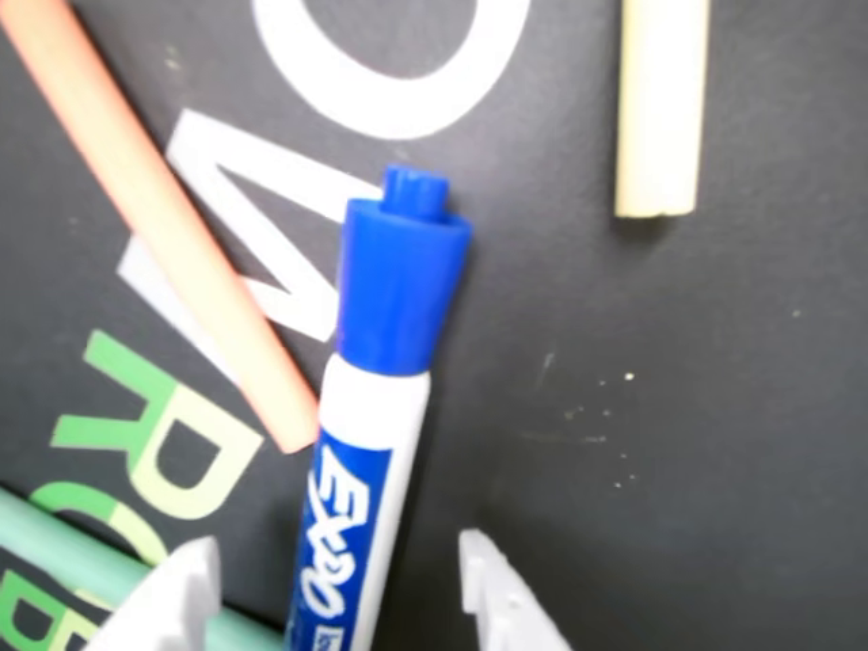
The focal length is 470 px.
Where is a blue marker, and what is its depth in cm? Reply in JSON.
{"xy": [404, 244], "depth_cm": 6.0}
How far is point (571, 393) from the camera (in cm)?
8.4
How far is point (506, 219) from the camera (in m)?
0.075
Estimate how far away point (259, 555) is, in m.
0.106
